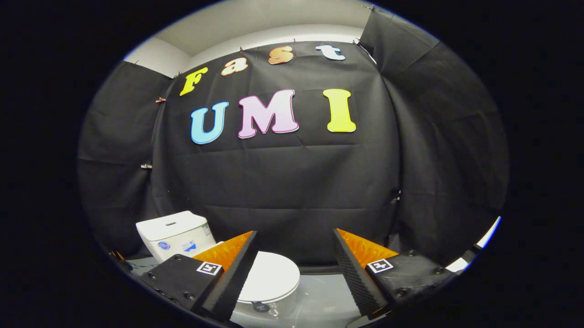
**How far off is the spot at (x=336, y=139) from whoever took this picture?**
0.764 m

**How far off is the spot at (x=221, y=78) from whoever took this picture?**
0.901 m

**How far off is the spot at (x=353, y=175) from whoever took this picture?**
0.749 m

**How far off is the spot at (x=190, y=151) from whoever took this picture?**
0.911 m

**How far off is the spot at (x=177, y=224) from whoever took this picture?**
0.497 m

